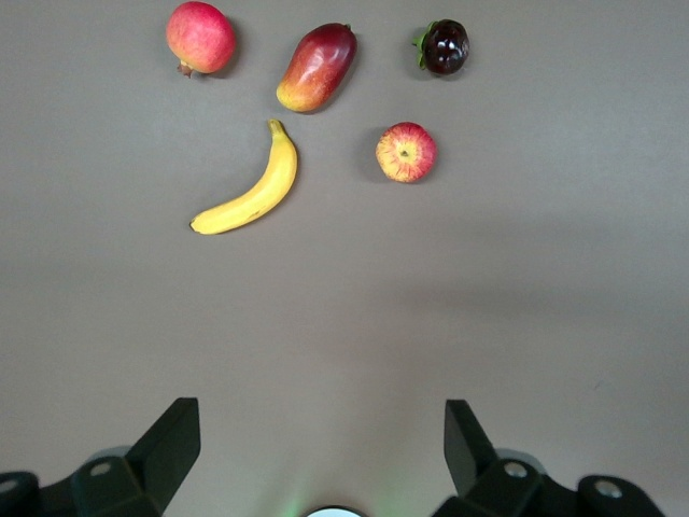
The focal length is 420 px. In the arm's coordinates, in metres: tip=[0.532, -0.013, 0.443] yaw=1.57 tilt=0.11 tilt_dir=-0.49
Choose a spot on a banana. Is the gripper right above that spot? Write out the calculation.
Banana: pixel (244, 209)
Where the gripper would land: (357, 248)
Offset right in the picture: about -0.150 m
Offset up in the picture: about 0.061 m
Picture right, in the arm's axes = (cos(yaw), sin(yaw)) = (cos(1.57), sin(1.57)) = (0.001, 1.000)
Picture up, in the arm's axes = (-sin(yaw), cos(yaw)) = (-1.000, 0.001)
Move = offset right * picture right + offset up * picture up = -0.150 * (0.001, 1.000) + 0.061 * (-1.000, 0.001) = (-0.061, -0.150) m
Goal = tip + move = (0.532, -0.013) + (-0.061, -0.150) = (0.471, -0.163) m
Distance to move = sqrt((-0.061)^2 + (-0.150)^2) = 0.162 m
Lined up (within 0.02 m)? 0.162 >= 0.02, so no
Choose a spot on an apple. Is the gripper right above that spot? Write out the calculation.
Apple: pixel (405, 150)
Where the gripper would land: (357, 248)
Offset right in the picture: about 0.062 m
Offset up in the picture: about 0.132 m
Picture right, in the arm's axes = (cos(yaw), sin(yaw)) = (cos(1.57), sin(1.57)) = (0.001, 1.000)
Picture up, in the arm's axes = (-sin(yaw), cos(yaw)) = (-1.000, 0.001)
Move = offset right * picture right + offset up * picture up = 0.062 * (0.001, 1.000) + 0.132 * (-1.000, 0.001) = (-0.132, 0.062) m
Goal = tip + move = (0.532, -0.013) + (-0.132, 0.062) = (0.400, 0.049) m
Distance to move = sqrt((-0.132)^2 + 0.062^2) = 0.146 m
Lined up (within 0.02 m)? 0.146 >= 0.02, so no
